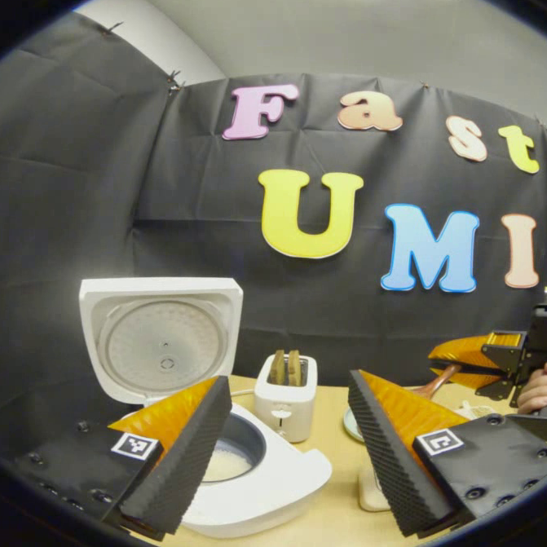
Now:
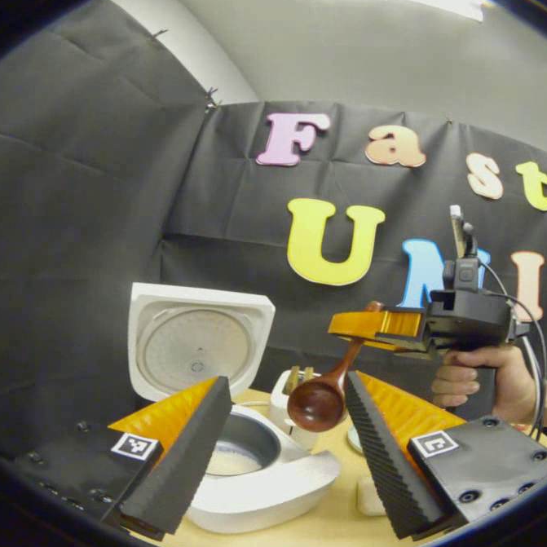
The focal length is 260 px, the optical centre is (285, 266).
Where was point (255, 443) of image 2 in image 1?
[242, 440]
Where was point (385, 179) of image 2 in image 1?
[361, 144]
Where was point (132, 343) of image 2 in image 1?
[91, 344]
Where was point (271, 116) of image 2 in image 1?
[236, 91]
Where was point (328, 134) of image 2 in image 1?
[296, 104]
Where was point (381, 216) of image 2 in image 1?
[359, 182]
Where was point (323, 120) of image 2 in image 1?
[291, 90]
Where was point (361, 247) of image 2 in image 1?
[340, 216]
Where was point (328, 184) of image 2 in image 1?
[300, 153]
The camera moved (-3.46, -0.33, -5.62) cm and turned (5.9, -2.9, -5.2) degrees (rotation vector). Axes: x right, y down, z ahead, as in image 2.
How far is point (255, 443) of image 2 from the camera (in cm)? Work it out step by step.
In image 1: (242, 440)
Lens distortion: too large to triangulate
Depth ≈ 38.7 cm
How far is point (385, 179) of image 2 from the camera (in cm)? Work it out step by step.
In image 1: (361, 144)
Lens distortion: too large to triangulate
Depth ≈ 92.2 cm
